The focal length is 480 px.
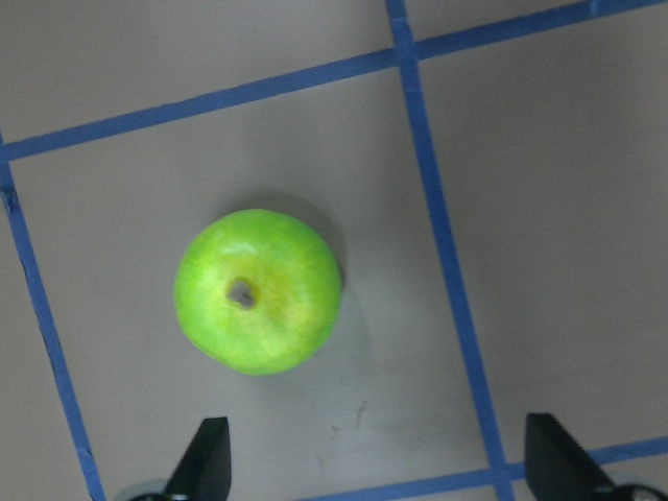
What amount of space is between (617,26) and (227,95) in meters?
0.206

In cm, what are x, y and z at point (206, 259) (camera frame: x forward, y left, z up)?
(22.7, 6.1, -0.3)

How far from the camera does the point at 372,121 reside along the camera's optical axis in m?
0.260

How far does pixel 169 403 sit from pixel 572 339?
0.762 ft

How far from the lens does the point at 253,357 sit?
9.02 inches

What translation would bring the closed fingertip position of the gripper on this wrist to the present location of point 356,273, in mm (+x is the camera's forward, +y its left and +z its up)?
(110, 1, 45)

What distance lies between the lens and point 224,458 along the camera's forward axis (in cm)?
14.1

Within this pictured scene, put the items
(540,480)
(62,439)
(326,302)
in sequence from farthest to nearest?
1. (62,439)
2. (326,302)
3. (540,480)

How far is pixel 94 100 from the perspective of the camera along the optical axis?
0.266 meters

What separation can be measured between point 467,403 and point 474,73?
18.1cm

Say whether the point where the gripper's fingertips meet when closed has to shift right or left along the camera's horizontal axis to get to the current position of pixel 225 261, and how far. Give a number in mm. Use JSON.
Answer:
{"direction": "left", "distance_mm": 64}

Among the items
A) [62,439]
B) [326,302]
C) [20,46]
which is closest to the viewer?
[326,302]

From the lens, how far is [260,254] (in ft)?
0.736

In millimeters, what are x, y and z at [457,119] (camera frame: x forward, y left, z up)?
(257, -64, 71)

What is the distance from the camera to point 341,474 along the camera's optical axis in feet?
0.931

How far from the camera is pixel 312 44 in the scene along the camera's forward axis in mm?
256

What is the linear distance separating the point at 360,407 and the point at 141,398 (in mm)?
129

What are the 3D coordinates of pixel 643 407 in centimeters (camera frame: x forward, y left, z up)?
(26.9, -17.1, -8.7)

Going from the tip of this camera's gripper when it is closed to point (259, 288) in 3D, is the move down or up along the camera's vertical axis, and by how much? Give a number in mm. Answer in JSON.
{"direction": "up", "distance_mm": 41}

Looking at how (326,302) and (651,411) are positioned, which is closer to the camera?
(326,302)

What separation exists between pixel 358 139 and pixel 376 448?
0.578 feet

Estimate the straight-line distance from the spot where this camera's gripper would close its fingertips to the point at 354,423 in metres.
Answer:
0.127

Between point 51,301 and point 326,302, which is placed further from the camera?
point 51,301

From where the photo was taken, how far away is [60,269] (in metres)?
0.278

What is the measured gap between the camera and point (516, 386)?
0.272 metres

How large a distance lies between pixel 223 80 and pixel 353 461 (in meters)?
0.227

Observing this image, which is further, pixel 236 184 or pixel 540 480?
pixel 236 184
